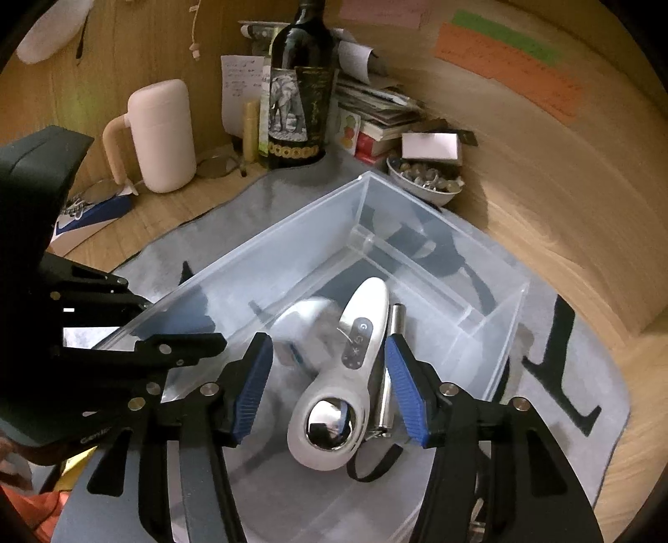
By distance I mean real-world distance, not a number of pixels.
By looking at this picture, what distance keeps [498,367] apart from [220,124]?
482mm

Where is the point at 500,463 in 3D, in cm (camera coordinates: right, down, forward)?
(5.1, 5.5, 4.8)

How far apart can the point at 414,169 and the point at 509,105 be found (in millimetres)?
171

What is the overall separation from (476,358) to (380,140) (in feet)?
0.85

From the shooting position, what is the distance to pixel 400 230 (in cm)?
21.6

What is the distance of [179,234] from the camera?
0.24 m

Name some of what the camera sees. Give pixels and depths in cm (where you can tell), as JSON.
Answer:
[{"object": "elephant label", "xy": [299, 100], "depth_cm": 22.3}, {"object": "white plug adapter", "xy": [303, 322], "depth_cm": 19.4}, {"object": "white box", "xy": [430, 146], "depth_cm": 26.6}, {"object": "pale pink jug", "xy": [161, 134], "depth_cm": 22.9}, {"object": "clear plastic bin", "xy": [267, 251]}]

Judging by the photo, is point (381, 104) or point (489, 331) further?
point (381, 104)

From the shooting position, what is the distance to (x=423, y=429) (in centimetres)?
6.3

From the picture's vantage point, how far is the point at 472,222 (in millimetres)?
348

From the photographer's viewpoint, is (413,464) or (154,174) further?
(154,174)

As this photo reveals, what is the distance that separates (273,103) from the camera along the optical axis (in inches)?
9.12

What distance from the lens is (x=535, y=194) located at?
255mm

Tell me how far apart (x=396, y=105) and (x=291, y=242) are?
208mm

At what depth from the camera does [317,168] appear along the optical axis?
0.29 metres

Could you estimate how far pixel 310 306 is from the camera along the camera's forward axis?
0.20 meters

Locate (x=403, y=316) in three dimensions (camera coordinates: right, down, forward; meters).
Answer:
(0.059, 0.030, 0.193)

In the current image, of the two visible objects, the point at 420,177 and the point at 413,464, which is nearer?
the point at 413,464
